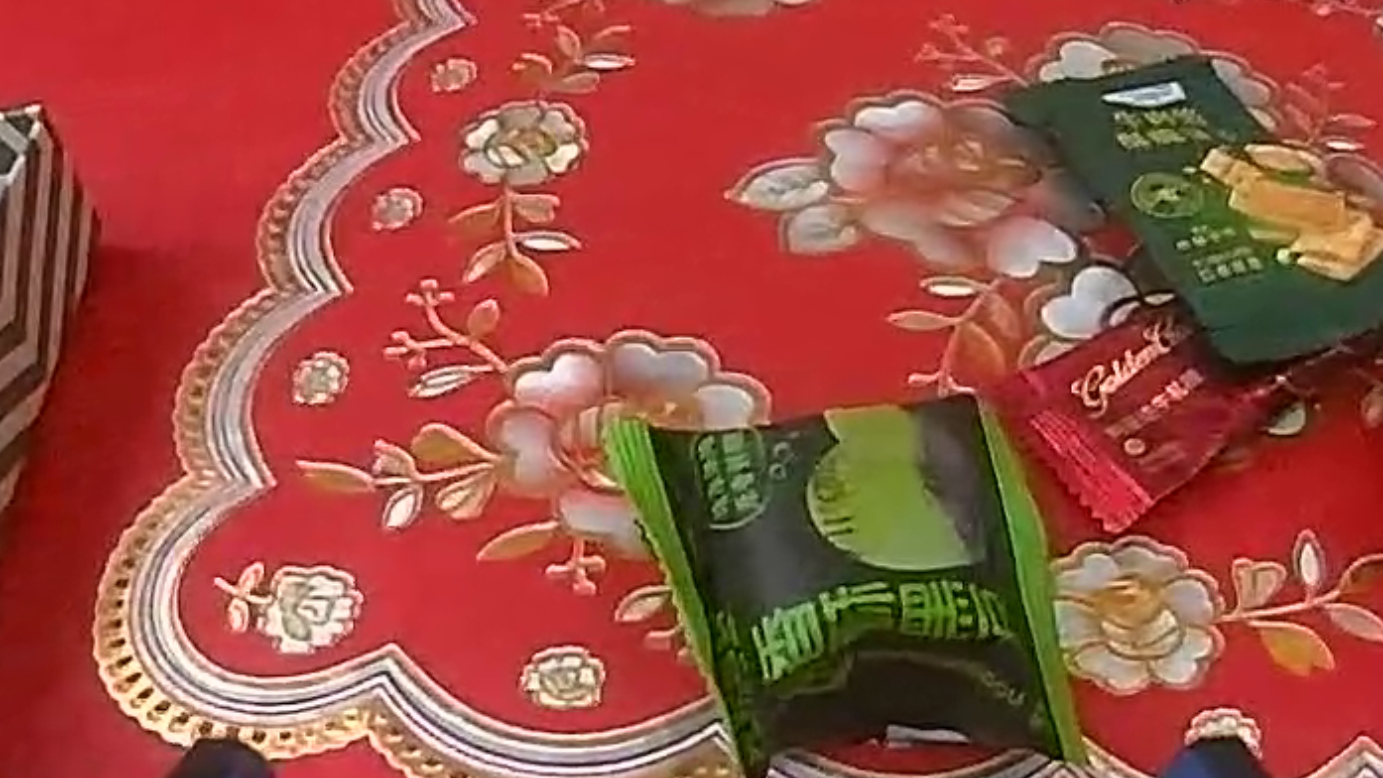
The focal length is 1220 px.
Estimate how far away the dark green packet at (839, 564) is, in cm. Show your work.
True size ≈ 4.5 cm
Edges: (823, 415), (858, 737)
Size in pixels = √((858 - 823)² + (737 - 415)²) = 324 px
Depth = focal length × true size / size in pixels = 1220 × 4.5 / 324 = 16.9 cm
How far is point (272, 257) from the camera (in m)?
0.236
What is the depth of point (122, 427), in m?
0.210
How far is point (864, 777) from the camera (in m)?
0.170
